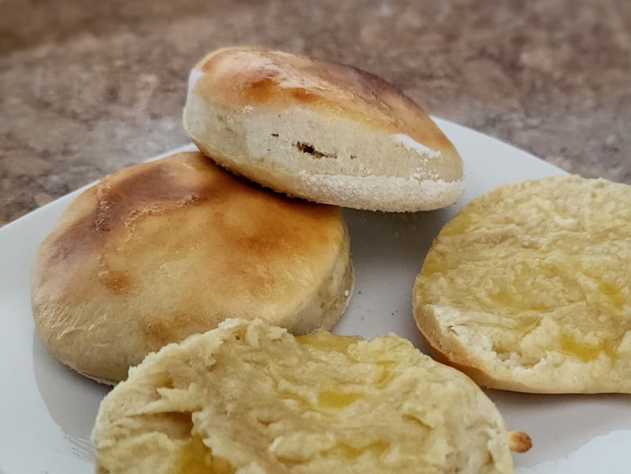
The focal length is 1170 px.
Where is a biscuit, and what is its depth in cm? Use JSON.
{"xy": [299, 466], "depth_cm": 24.6}
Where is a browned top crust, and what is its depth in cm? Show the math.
Location: (311, 90)
Endpoints: (198, 64), (452, 145)
Apparent size = sqrt((452 - 198)**2 + (145 - 64)**2) = 267 px
Physical size ~ 7.0 cm
Depth = focal length * physical size / apparent size = 1170 * 7.0 / 267 = 30.7 cm
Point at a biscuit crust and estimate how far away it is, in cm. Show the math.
Location: (182, 264)
Endpoints: (33, 286), (347, 237)
Apparent size = sqrt((347 - 33)**2 + (286 - 237)**2) = 318 px
Physical size ~ 7.8 cm
Depth = focal length * physical size / apparent size = 1170 * 7.8 / 318 = 28.7 cm
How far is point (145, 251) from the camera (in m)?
0.283
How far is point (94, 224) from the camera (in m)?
0.293
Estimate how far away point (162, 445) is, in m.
0.249
